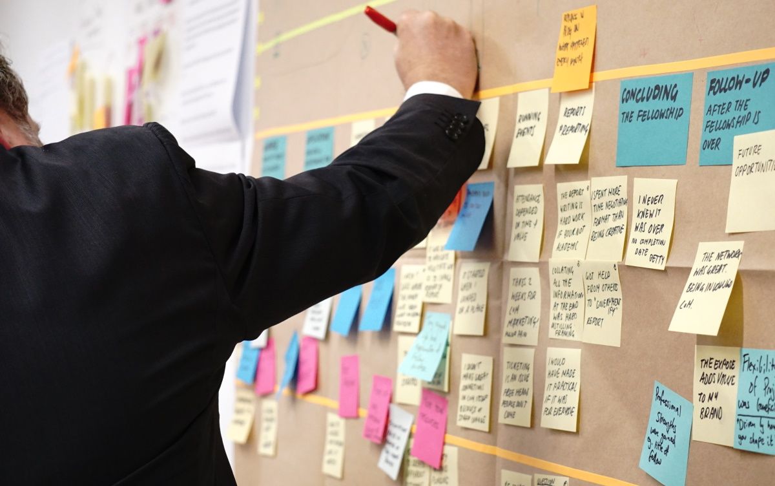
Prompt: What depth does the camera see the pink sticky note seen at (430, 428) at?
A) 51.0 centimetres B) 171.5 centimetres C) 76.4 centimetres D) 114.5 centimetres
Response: D) 114.5 centimetres

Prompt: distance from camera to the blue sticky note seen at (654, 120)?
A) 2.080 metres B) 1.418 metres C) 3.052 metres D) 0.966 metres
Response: D) 0.966 metres

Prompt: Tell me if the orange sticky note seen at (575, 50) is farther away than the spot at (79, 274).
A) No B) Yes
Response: B) Yes

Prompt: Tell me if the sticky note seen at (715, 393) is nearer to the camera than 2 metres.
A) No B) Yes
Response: B) Yes

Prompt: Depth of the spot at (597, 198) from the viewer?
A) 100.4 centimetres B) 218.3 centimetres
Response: A) 100.4 centimetres

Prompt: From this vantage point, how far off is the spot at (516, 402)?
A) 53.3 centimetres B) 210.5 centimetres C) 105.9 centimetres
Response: C) 105.9 centimetres

